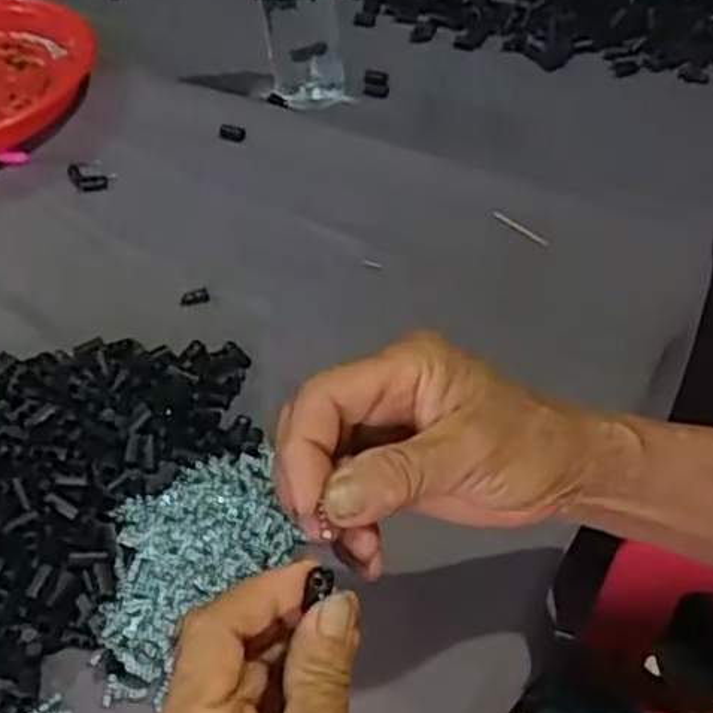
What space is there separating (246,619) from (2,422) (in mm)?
240

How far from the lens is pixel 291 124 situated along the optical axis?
717 mm

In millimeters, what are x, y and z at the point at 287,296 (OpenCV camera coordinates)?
(-42, -36, 583)

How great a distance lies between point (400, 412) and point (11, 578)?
0.216 metres

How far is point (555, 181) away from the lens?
24.98 inches

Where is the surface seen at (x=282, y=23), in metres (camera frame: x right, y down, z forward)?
(-0.057, -0.268, 0.764)

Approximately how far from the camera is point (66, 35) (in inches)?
32.09

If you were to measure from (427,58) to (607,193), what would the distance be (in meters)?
0.253

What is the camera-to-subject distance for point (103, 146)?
27.69 inches

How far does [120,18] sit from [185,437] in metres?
0.546

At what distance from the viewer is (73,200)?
0.669 m

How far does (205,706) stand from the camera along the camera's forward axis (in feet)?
0.836

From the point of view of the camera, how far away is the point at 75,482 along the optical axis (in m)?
0.458

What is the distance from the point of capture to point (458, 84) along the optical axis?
773 mm

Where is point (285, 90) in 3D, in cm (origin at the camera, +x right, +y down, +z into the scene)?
(-5.6, -21.9, 78.0)

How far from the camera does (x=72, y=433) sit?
1.528 ft

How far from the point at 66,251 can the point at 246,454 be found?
237mm
